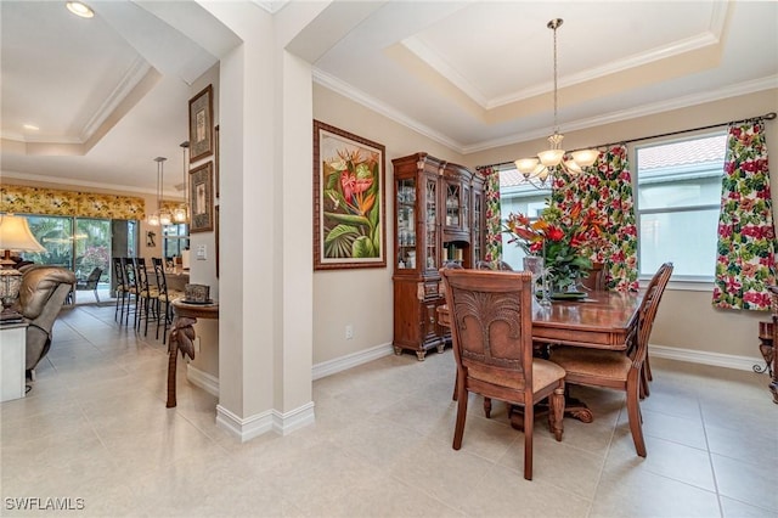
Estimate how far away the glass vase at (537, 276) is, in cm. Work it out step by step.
Opposite edges: (530, 255), (549, 305)
Physical span ≈ 38.4 cm
Span in pixels = √((549 − 530)² + (305 − 255)²) = 53 px
Focal length ≈ 340 px
Depth = focal length × physical span / span in pixels = 340 × 38.4 / 53 = 246.3 cm
